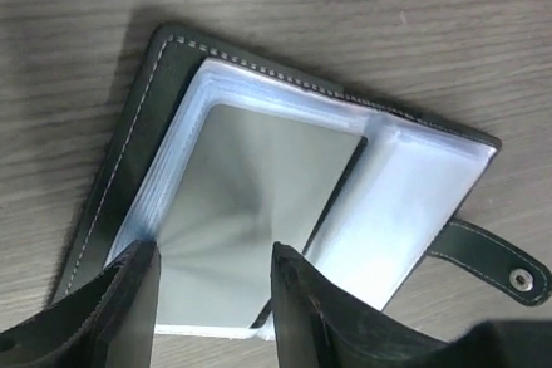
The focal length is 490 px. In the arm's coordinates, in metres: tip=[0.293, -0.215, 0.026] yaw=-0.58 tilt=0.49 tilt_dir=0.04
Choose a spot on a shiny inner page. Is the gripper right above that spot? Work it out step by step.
Shiny inner page: pixel (247, 200)
Spot straight below the gripper: (203, 236)
Error right in the picture ≈ 0.015 m
Error up in the picture ≈ 0.010 m
Picture right, in the arm's axes = (cos(yaw), sin(yaw)) = (cos(-0.58), sin(-0.58)) = (0.836, -0.548)
Picture up, in the arm's axes = (-sin(yaw), cos(yaw)) = (0.548, 0.836)
Move = error right × picture right + error up × picture up = 0.015 × (0.836, -0.548) + 0.010 × (0.548, 0.836) = (0.018, 0.000) m
Target = tip + move = (0.293, -0.215) + (0.018, 0.000) = (0.311, -0.215) m
Distance to move = √(0.018² + 0.000²) = 0.018 m
Lined up (within 0.02 m)? 0.018 < 0.02, so yes
